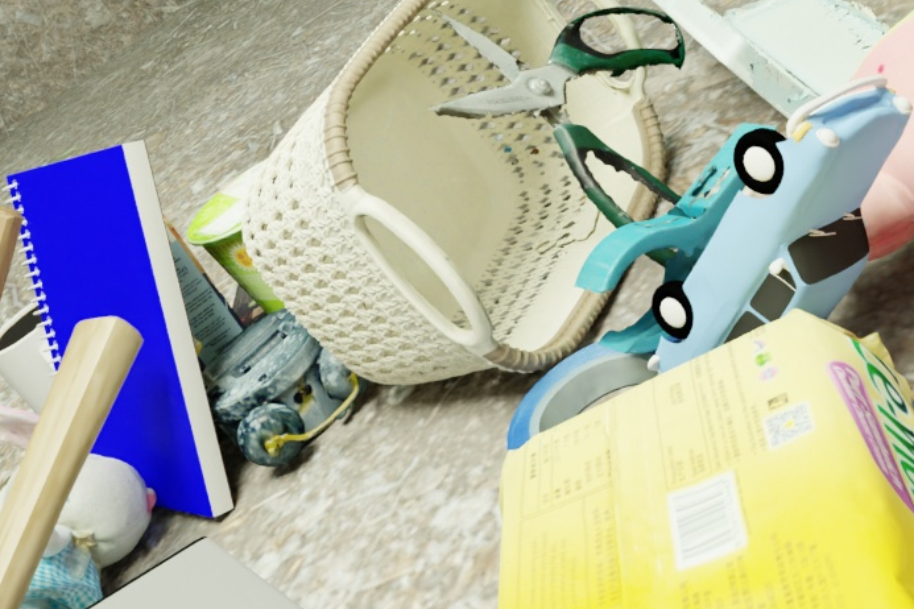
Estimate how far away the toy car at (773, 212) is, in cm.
46.2
